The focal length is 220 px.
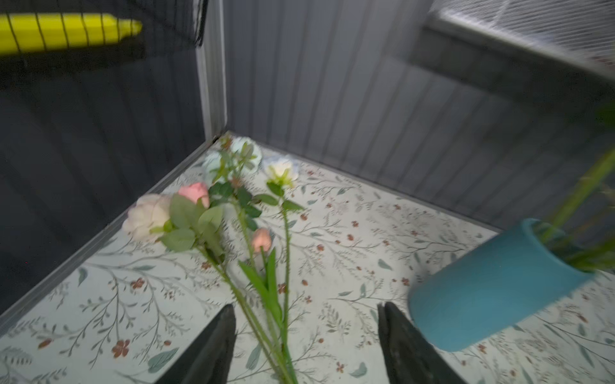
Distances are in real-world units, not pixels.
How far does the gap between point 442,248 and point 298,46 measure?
0.535m

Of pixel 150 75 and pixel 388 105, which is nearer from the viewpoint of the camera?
pixel 150 75

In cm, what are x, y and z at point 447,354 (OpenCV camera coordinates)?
(21.9, 23.8, 33.8)

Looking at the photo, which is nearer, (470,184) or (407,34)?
(407,34)

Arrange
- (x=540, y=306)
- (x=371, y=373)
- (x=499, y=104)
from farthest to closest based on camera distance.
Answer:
(x=499, y=104), (x=371, y=373), (x=540, y=306)

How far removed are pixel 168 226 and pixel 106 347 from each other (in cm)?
15.1

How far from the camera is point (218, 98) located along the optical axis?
1.904 feet

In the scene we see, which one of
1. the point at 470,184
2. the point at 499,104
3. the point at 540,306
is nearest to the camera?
the point at 540,306

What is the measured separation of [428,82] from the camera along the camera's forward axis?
453mm

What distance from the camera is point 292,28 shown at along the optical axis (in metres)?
0.457

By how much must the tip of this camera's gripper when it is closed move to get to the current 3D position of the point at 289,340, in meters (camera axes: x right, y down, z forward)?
(-0.025, 0.145, 0.210)

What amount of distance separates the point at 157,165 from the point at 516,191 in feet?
2.840

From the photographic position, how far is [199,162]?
1.660 feet

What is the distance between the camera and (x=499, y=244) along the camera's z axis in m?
0.255

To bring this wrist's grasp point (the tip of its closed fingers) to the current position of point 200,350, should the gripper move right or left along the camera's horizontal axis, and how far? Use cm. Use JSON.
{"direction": "left", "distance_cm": 3.3}

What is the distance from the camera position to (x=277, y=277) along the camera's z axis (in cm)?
36.2

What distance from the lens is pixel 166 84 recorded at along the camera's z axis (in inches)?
17.18

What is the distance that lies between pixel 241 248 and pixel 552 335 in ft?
1.955

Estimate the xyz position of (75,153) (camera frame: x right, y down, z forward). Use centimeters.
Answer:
(-34.2, -5.4, 31.6)

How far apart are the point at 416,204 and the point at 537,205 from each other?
29.9cm

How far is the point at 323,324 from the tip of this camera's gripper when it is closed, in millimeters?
273

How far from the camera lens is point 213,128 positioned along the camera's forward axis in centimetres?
62.1

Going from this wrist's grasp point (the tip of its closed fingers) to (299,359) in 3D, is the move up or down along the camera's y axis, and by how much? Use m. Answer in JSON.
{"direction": "down", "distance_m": 0.161}

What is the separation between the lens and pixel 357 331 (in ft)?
1.091

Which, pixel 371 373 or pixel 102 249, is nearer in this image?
pixel 371 373

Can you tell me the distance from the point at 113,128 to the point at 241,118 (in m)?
0.310

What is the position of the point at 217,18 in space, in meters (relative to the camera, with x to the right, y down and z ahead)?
(-0.199, -0.357, 0.473)
